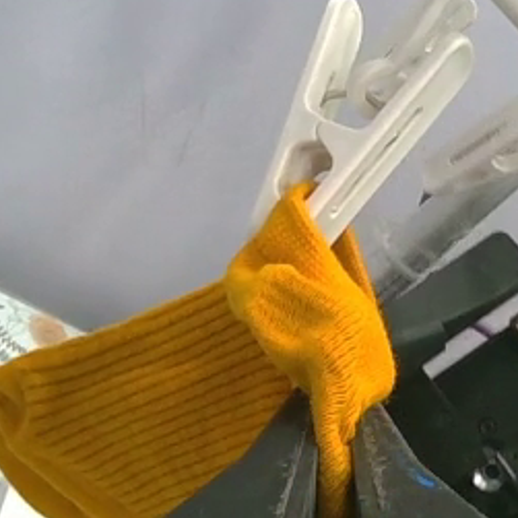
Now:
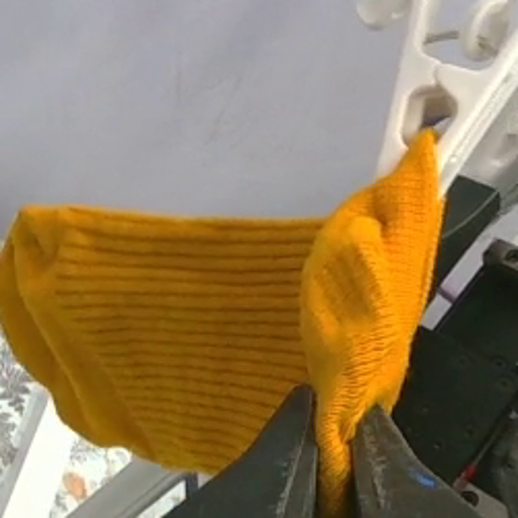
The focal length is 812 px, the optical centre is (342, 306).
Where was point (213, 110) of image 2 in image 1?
[179, 135]
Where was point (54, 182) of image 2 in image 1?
[26, 215]
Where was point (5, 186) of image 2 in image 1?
out of view
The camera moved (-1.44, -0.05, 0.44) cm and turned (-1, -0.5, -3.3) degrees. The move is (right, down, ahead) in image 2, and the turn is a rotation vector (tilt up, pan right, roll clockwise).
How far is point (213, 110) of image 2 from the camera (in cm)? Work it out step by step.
In image 1: (179, 135)
Lens distortion: small
Corrected for the turn = (179, 135) rotated by (1, 0.5, 3.3) degrees = (196, 112)
Disparity in x = 196 − 213 = -17 px
Pixels from centre = 196 − 342 = -146 px
Depth = (focal length × move right − pixels from centre × move ahead) / disparity = (812 × (-1.44) − (-146) × 0.44) / (-17) = (-1169.28 − (-64.24)) / (-17) = -1105.04 / (-17) = 65.0 cm
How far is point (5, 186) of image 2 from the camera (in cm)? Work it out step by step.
In image 1: out of view, so can't triangulate
Depth by eye ≈ 66.5 cm
